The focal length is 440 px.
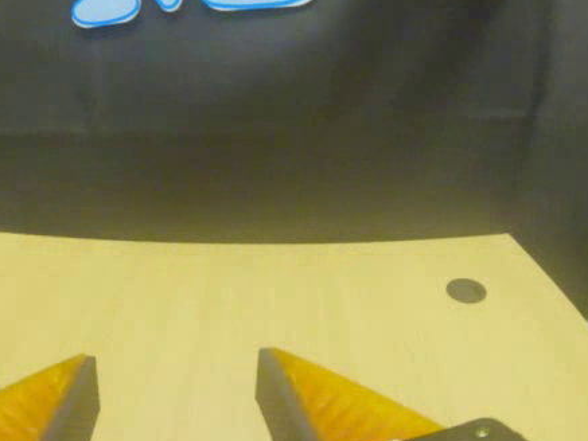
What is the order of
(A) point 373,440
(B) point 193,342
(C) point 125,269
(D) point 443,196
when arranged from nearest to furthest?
(A) point 373,440 → (B) point 193,342 → (C) point 125,269 → (D) point 443,196

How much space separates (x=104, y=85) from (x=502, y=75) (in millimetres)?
571

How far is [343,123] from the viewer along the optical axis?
0.56 meters

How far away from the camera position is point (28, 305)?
417mm

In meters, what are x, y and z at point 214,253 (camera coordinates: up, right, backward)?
(-0.053, -0.109, -0.596)

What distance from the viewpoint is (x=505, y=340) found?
1.352ft

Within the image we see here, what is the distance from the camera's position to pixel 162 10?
1.636 ft

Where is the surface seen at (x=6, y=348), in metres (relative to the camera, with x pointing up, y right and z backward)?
(-0.156, -0.268, -0.340)

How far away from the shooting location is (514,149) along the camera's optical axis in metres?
0.57

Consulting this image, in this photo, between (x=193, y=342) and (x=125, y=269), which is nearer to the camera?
(x=193, y=342)

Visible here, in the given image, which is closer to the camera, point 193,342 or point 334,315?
point 193,342

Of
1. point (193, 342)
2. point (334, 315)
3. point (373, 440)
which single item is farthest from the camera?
point (334, 315)

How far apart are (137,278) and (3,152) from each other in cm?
37.7

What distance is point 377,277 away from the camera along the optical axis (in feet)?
1.80

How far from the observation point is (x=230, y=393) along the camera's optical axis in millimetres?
343

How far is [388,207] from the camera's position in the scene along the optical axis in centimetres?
62.3

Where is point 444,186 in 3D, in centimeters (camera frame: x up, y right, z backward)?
(4.9, 22.1, -60.2)

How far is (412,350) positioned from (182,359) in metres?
0.22

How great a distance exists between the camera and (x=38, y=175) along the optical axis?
630 mm

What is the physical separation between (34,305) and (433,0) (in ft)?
2.10

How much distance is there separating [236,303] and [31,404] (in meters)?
0.39

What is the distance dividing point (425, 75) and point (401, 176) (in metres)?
0.16

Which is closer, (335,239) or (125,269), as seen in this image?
(125,269)
